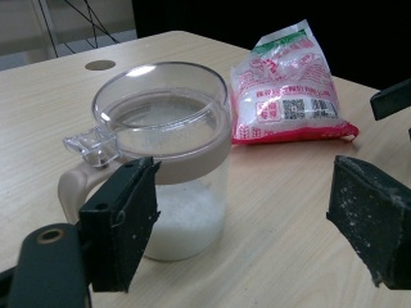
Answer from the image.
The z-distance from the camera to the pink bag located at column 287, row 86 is 11 inches.
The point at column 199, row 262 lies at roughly 8 inches from the camera.
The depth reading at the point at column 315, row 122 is 11 inches.
